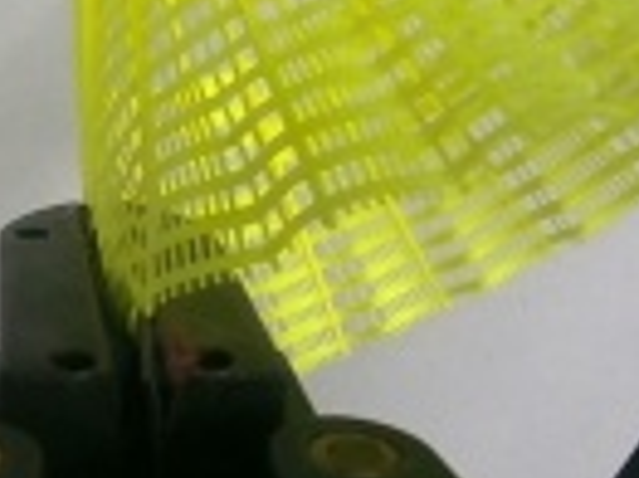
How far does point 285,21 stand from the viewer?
10.0 cm

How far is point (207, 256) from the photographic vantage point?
0.332 feet

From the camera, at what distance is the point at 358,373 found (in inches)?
8.61

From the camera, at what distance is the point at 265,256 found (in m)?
0.098

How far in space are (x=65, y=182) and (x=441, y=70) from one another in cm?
10.1

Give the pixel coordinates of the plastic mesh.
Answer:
(373, 90)

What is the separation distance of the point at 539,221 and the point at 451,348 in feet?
0.419

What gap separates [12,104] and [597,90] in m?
0.109

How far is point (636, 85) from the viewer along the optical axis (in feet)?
0.337

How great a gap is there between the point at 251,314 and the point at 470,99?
27 millimetres

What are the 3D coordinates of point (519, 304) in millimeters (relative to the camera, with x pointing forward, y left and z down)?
(239, -40, 14)

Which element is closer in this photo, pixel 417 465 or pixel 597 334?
pixel 417 465

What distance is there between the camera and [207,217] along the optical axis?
0.324 feet

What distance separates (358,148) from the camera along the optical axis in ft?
0.327

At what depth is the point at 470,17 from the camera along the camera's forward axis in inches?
4.01

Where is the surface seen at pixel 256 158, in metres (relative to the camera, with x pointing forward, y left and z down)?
(0.097, 0.006, -0.007)

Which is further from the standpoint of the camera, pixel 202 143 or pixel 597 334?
pixel 597 334
